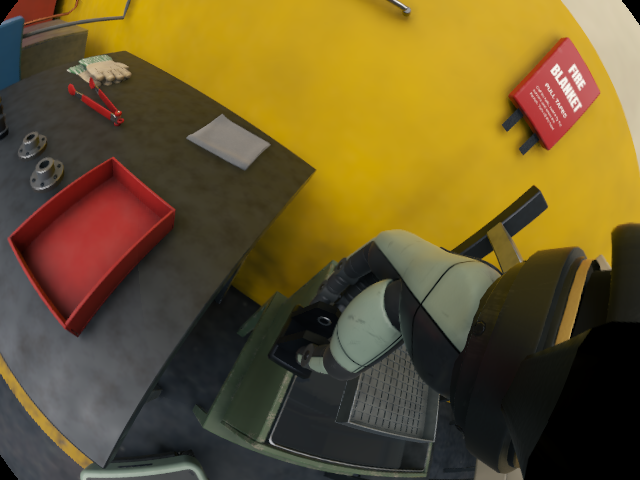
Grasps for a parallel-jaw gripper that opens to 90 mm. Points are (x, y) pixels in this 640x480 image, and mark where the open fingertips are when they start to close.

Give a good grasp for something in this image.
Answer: [[26, 189], [69, 166]]

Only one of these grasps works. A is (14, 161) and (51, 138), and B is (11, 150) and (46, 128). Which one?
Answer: A

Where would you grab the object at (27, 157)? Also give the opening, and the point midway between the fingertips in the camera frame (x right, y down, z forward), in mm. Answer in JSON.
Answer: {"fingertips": [[14, 159], [51, 139]], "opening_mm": 89, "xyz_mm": [-506, -161, 149]}

